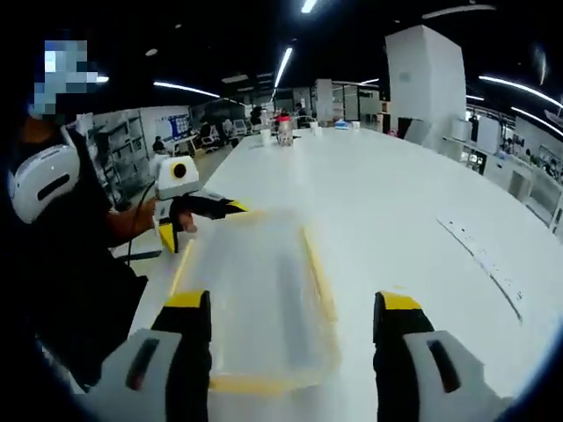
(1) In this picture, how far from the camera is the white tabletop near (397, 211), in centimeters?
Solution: It's roughly 35.3 cm from the lens.
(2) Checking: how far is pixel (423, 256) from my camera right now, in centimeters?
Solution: The camera is 23.7 cm from pixel (423, 256).
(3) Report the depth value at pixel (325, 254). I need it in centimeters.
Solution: About 27.5 cm.
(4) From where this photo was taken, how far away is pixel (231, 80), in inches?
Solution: About 196.8 in from the camera.
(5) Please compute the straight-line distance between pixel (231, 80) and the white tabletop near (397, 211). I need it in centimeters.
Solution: roughly 700.2 cm
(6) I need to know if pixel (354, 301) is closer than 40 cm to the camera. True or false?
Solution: True.
